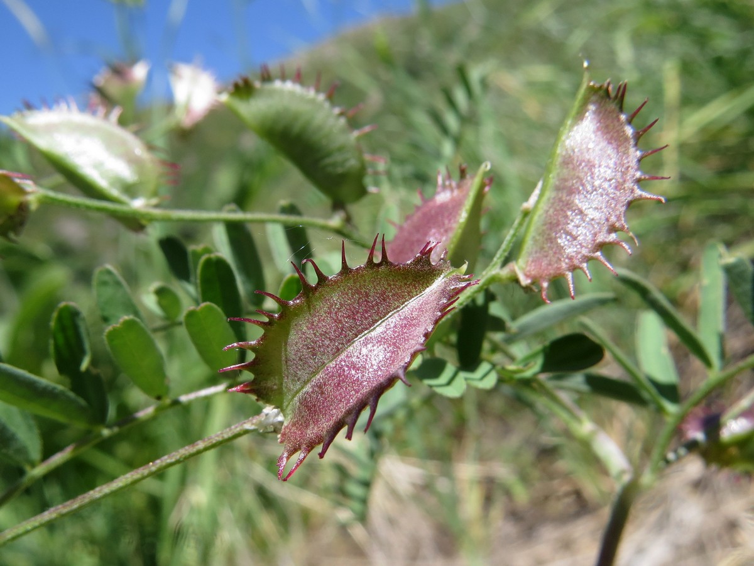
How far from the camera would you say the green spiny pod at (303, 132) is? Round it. 3 inches
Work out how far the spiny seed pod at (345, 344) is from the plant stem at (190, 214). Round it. 1 inch
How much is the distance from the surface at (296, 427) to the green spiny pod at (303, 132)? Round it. 1 inch
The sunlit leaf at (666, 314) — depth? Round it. 3 inches
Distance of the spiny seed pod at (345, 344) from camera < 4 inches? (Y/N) Y
